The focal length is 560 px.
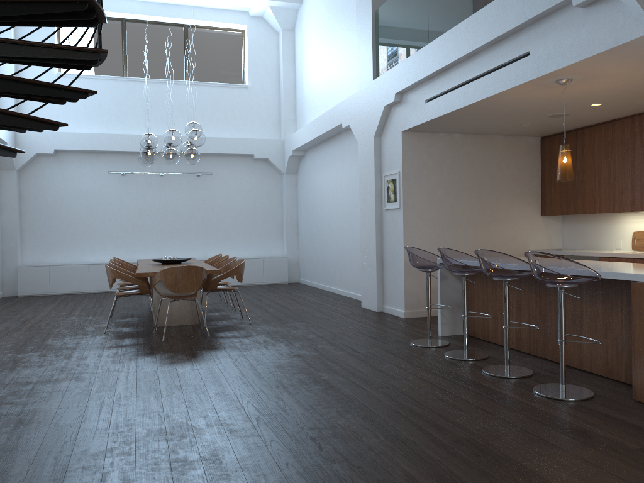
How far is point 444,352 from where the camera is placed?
5.35 m

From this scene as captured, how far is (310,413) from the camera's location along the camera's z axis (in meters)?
3.63

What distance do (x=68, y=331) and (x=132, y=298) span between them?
141 inches

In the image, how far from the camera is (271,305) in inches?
355

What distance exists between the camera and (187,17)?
41.3 feet

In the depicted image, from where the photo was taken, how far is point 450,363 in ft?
16.1

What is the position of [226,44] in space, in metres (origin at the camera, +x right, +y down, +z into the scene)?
(-2.26, -4.65, 13.20)

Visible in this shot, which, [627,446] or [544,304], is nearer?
[627,446]

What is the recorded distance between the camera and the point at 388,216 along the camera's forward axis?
25.9ft

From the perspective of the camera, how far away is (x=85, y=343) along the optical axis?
20.3 ft

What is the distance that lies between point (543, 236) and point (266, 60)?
26.1ft

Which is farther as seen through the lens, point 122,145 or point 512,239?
point 122,145

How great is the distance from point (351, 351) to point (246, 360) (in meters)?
1.04

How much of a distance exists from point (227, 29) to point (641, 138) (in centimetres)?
974

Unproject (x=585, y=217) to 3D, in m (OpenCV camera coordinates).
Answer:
(3.71, -0.34, 7.83)

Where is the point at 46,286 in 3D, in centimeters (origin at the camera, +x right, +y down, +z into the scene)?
(-560, 91, 1132)

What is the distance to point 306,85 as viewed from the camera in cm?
1222

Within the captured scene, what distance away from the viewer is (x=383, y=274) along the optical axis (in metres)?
8.10

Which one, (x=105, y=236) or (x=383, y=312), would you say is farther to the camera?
(x=105, y=236)

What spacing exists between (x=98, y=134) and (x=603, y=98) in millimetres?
9724

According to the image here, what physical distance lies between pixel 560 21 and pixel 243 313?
5577 millimetres

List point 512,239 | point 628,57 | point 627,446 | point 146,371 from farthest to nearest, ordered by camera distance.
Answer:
point 512,239
point 146,371
point 628,57
point 627,446

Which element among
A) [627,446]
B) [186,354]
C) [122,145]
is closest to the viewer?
[627,446]
